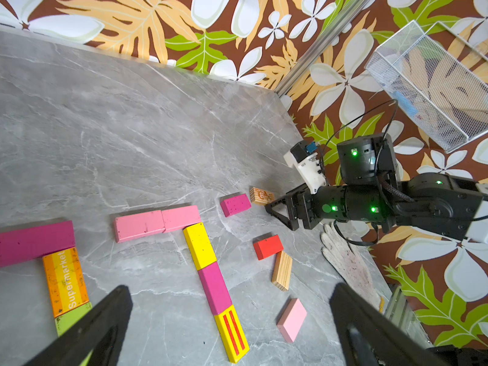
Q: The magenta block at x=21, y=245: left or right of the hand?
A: Left.
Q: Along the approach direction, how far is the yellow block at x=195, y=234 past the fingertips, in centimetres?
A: Approximately 18.4 centimetres.
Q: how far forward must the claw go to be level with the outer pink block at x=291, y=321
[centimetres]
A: Approximately 14.4 centimetres.
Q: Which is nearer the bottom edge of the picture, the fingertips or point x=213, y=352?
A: Point x=213, y=352.
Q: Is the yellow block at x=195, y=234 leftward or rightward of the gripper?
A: Left.
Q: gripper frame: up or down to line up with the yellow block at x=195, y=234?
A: Down.
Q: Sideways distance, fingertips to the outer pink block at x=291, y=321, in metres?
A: 0.102 metres to the right.
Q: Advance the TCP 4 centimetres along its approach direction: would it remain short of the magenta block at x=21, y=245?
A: Yep.
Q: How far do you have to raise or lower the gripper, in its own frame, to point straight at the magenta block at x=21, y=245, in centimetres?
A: 5.8 centimetres down.
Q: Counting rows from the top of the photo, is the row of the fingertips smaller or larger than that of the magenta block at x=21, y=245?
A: Larger.
